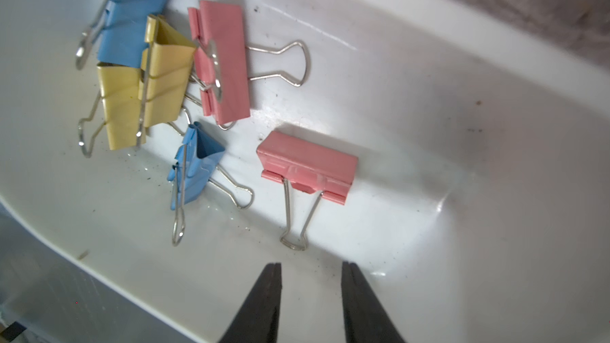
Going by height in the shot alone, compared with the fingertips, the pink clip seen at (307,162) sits higher.
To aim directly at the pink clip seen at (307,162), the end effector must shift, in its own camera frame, up.
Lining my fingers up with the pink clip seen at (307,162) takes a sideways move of 0.4 cm to the left.
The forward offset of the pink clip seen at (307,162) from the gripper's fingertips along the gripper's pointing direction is 4.2 cm.
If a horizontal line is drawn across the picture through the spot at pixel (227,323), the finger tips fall above it.
